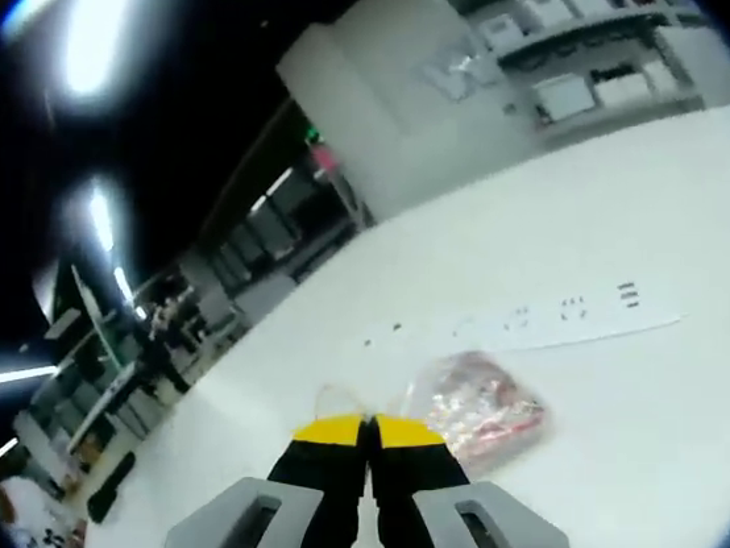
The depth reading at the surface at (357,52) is 1.93 meters.
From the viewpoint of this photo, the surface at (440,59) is 1.70 meters away.
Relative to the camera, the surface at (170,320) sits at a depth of 3.19 meters.
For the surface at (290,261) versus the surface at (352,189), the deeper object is the surface at (352,189).
